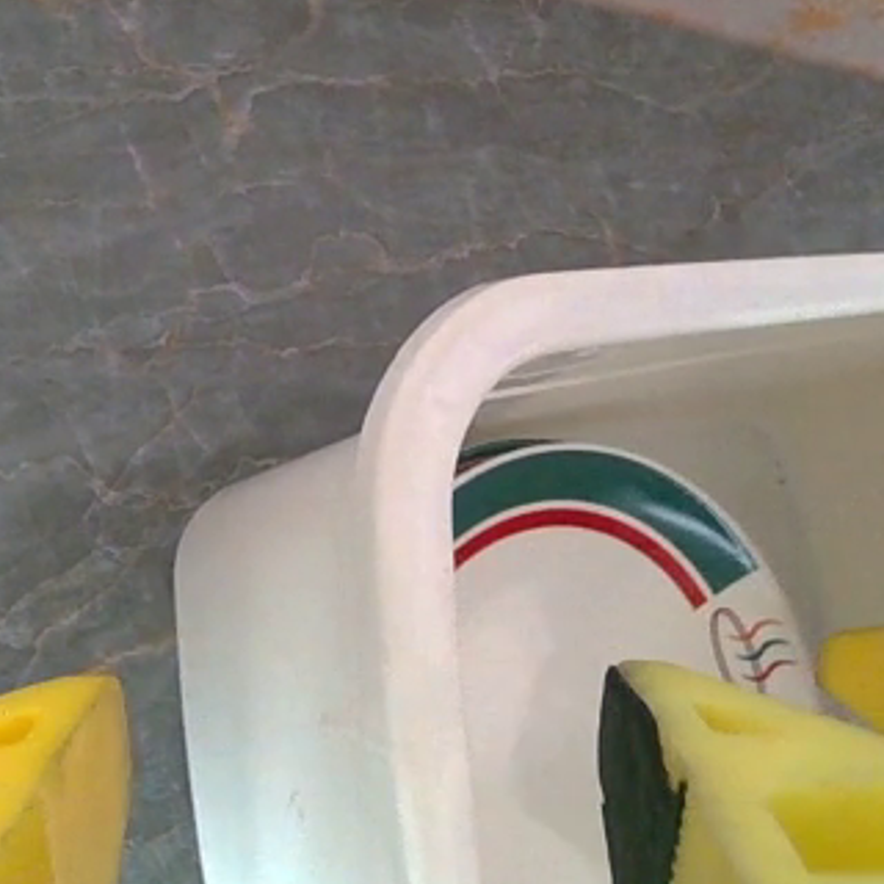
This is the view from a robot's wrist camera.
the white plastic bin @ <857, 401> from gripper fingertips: 38.5 cm
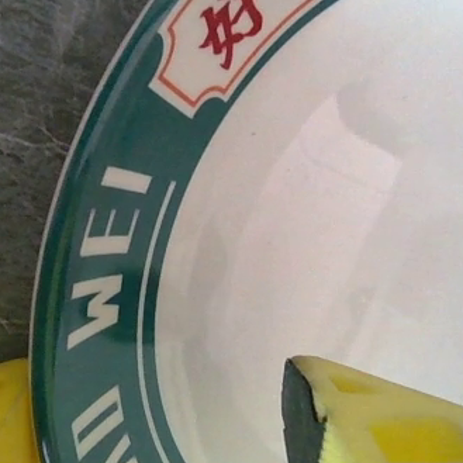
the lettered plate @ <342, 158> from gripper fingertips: 5.2 cm
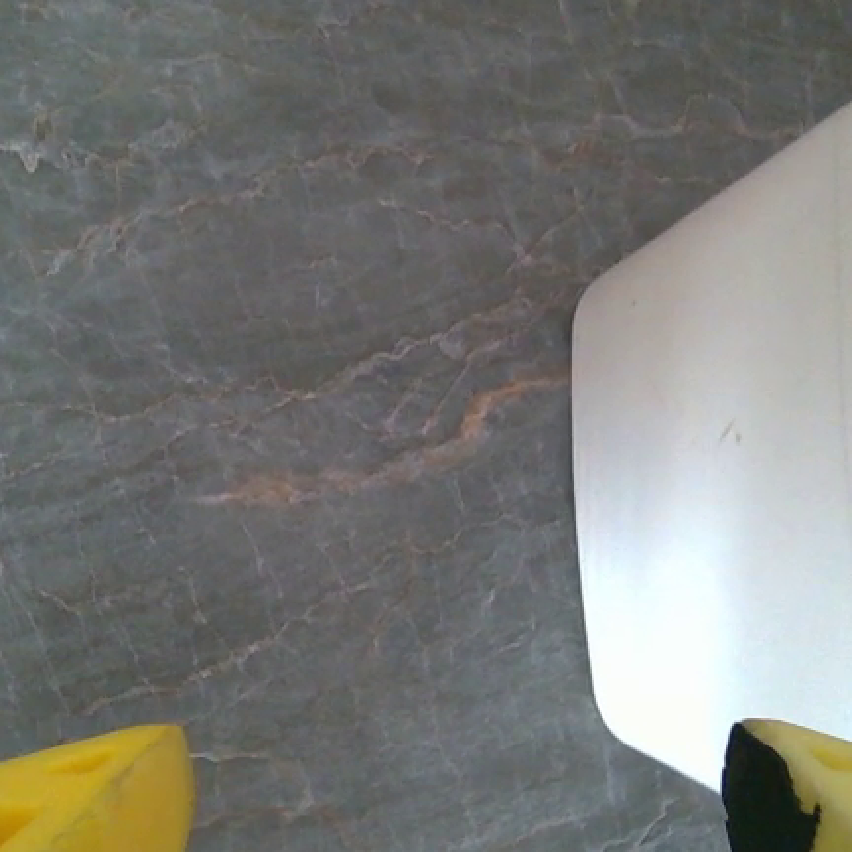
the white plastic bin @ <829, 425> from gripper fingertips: 13.4 cm
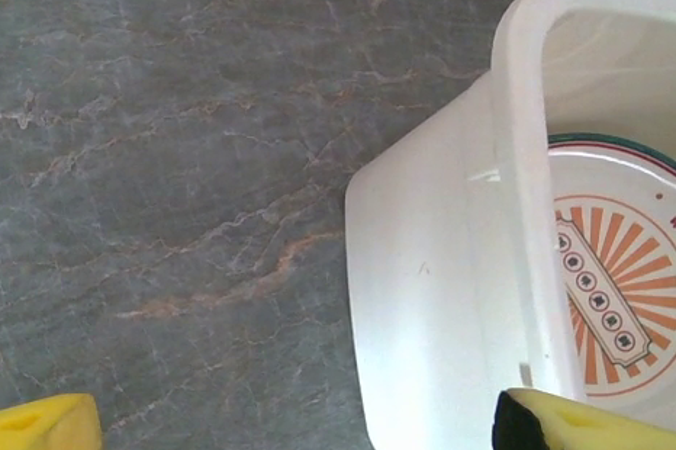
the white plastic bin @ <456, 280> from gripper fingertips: 16.8 cm
